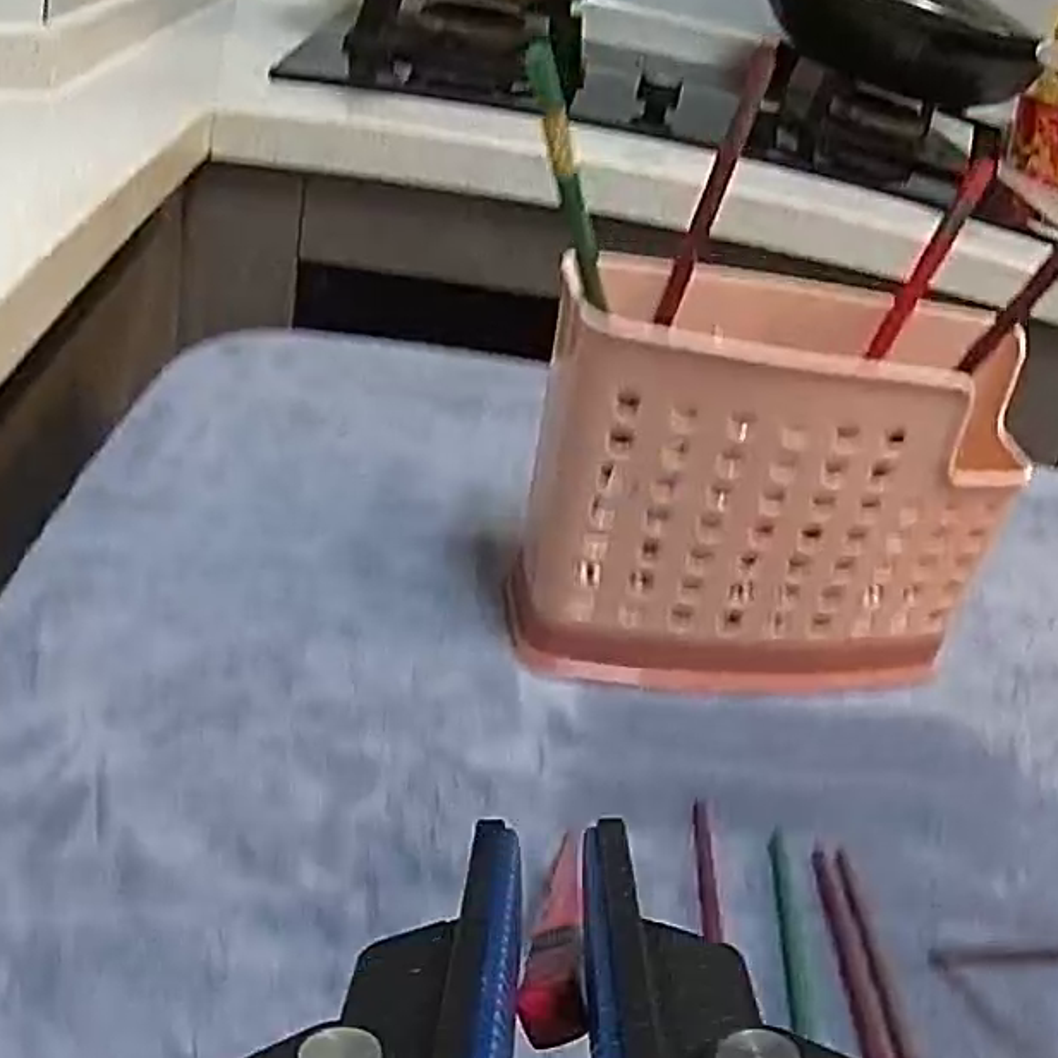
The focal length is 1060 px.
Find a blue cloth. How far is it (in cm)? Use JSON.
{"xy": [225, 734], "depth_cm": 34.8}
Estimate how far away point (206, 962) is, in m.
0.277
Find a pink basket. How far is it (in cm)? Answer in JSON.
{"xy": [751, 509], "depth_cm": 36.0}
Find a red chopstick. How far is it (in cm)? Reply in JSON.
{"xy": [732, 152], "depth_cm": 34.8}
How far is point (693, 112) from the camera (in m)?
0.914
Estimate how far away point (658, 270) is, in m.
0.365
